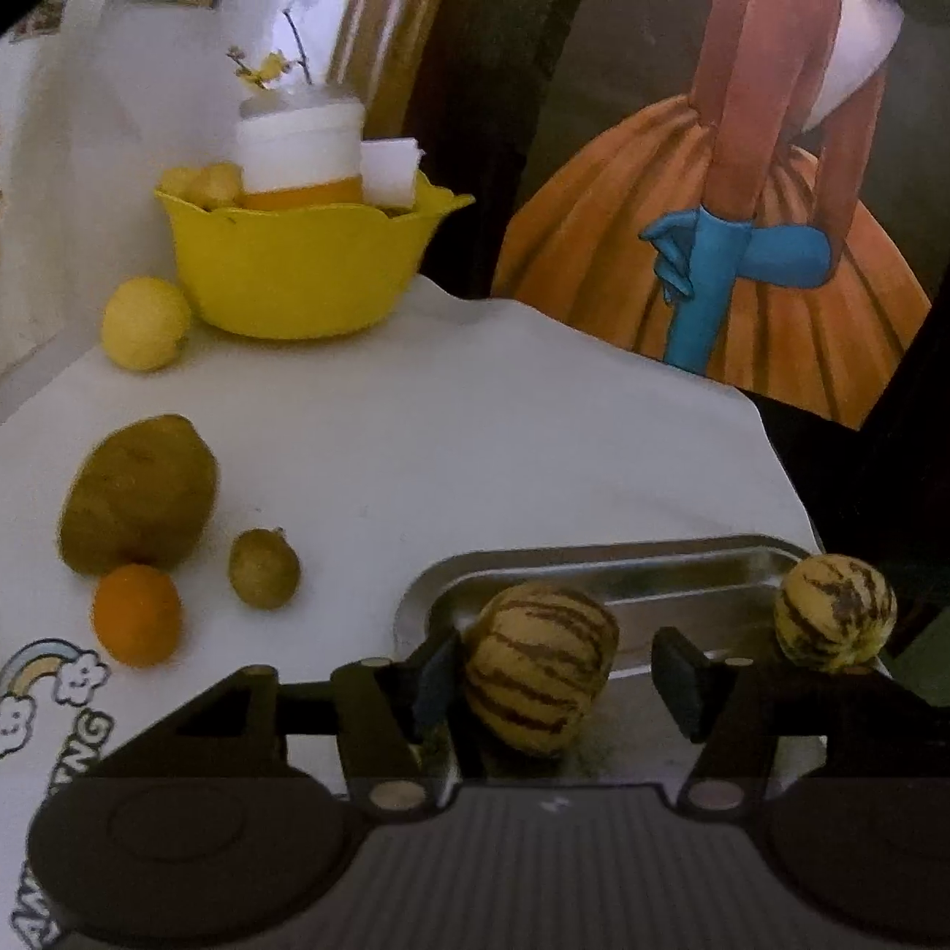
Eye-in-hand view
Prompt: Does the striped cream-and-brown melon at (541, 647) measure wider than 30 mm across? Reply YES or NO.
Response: YES.

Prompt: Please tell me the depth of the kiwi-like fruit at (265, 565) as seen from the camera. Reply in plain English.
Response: Approximately 163 mm.

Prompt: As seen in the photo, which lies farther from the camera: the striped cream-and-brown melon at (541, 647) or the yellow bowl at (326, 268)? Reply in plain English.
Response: The yellow bowl.

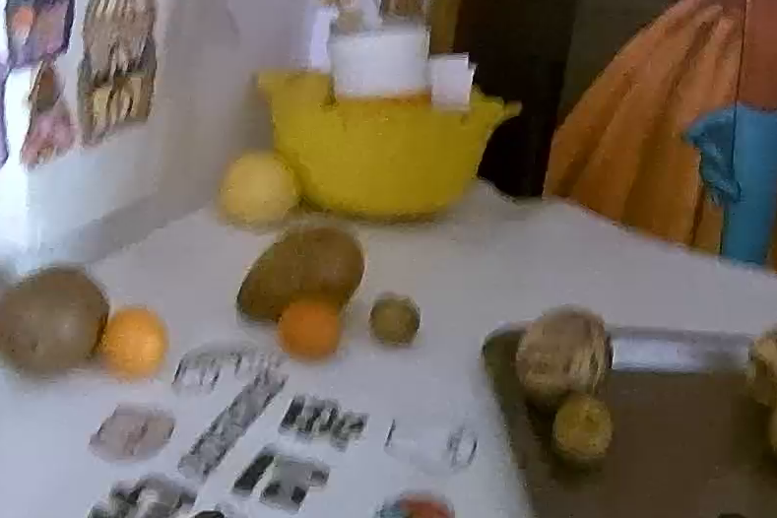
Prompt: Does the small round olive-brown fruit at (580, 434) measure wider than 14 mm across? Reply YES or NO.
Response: YES.

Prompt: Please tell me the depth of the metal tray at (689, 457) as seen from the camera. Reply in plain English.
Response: Approximately 346 mm.

